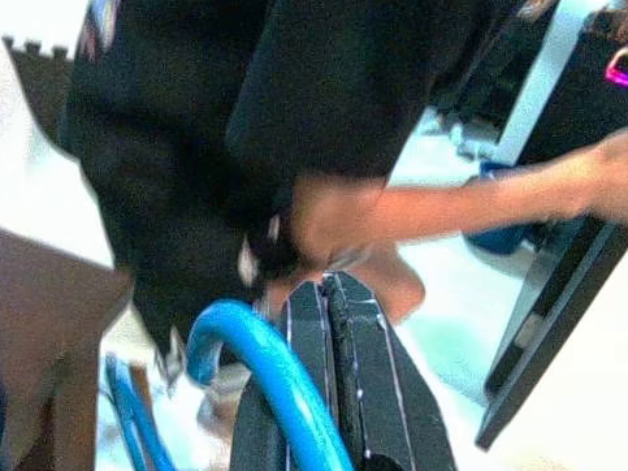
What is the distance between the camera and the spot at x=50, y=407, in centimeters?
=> 26.1cm.
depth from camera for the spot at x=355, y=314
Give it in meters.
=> 0.085m.
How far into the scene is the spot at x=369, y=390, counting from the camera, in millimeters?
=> 72mm.
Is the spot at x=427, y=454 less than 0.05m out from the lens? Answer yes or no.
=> No.
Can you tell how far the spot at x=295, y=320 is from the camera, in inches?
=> 3.3in.
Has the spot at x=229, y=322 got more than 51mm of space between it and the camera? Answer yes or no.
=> Yes.
